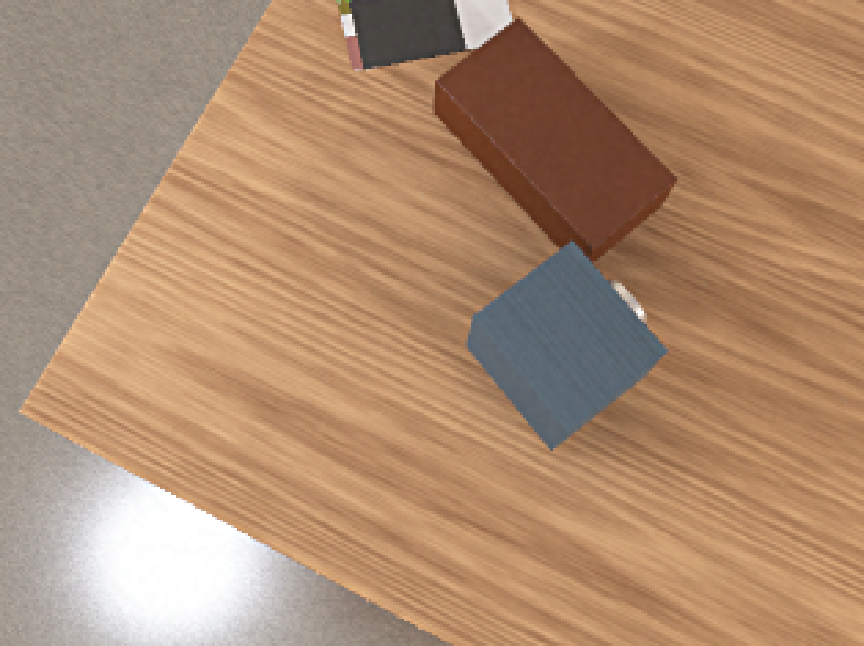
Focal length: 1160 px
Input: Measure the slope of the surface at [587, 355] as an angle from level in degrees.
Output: 0 deg
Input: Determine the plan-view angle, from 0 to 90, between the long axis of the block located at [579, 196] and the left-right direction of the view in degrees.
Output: 50 deg
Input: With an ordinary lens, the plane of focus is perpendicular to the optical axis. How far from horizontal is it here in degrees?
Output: 15 deg
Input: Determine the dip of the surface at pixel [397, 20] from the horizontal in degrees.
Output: 0 deg
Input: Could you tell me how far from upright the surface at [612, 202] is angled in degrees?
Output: 90 deg
